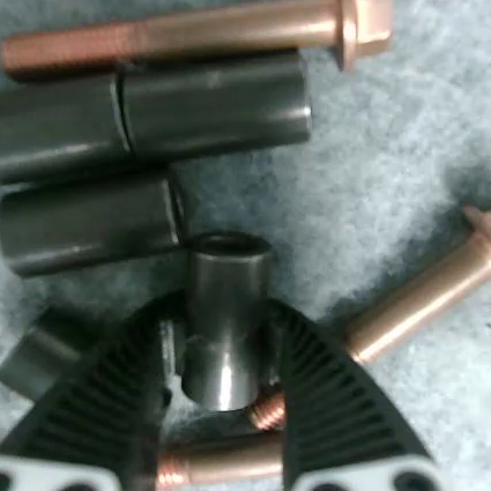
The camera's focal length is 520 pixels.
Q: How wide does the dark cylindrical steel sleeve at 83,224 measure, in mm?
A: ~15 mm
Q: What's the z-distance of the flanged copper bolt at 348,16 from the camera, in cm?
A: ~8.9 cm
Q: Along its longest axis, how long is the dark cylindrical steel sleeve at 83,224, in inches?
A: ~1.3 in
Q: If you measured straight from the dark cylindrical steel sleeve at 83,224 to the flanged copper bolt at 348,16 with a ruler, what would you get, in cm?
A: ~6.0 cm
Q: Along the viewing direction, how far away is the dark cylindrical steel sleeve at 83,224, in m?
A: ~0.097 m
